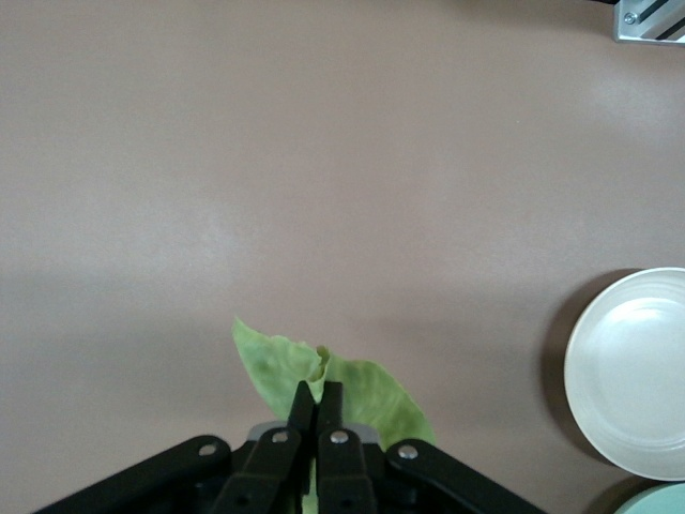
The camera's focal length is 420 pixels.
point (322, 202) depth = 41.0 cm
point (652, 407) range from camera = 39.8 cm
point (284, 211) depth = 40.9 cm
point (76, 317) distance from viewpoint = 40.7 cm
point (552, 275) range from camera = 40.9 cm
